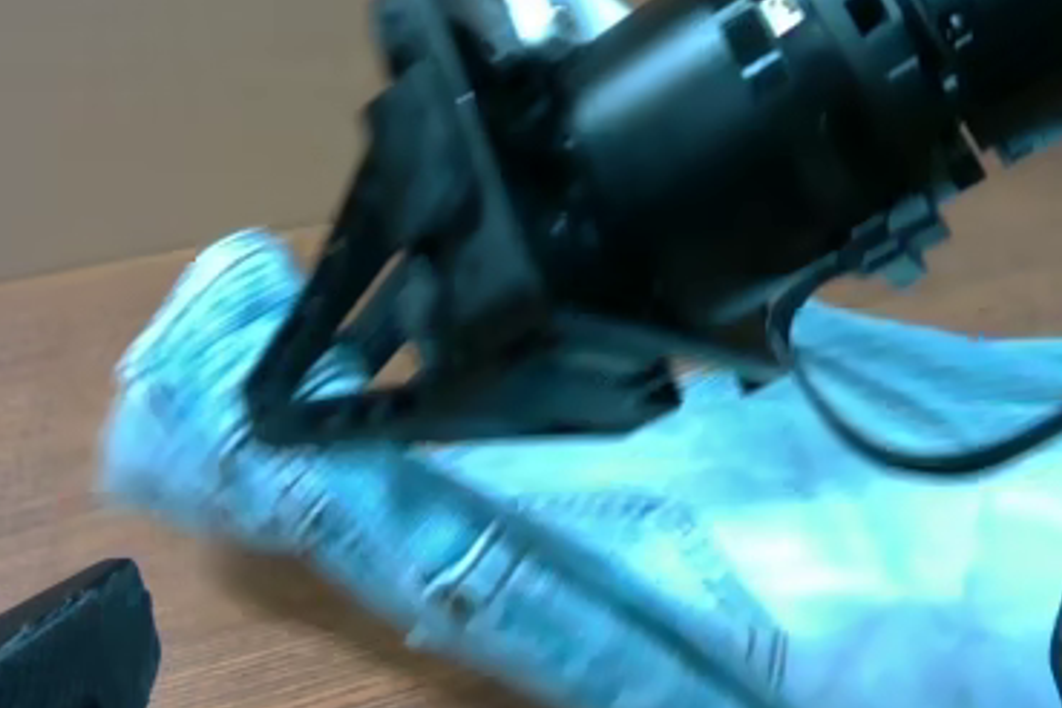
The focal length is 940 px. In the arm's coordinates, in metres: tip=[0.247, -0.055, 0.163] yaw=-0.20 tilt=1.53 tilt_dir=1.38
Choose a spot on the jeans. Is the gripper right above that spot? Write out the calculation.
Jeans: pixel (928, 507)
Where the gripper would land: below the image
Error right in the image ≈ 0.104 m
Error up in the image ≈ 0.193 m
Image right, in the arm's axes = (cos(yaw), sin(yaw)) = (cos(-0.20), sin(-0.20)) = (0.980, -0.199)
Image up, in the arm's axes = (-sin(yaw), cos(yaw)) = (0.199, 0.980)
Move = error right × image right + error up × image up = 0.104 × (0.980, -0.199) + 0.193 × (0.199, 0.980) = (0.140, 0.168) m
Goal = tip + move = (0.247, -0.055) + (0.140, 0.168) = (0.387, 0.113) m
Distance to move = √(0.140² + 0.168²) = 0.219 m
Lined up (within 0.02 m)? 0.219 ≥ 0.02, so no
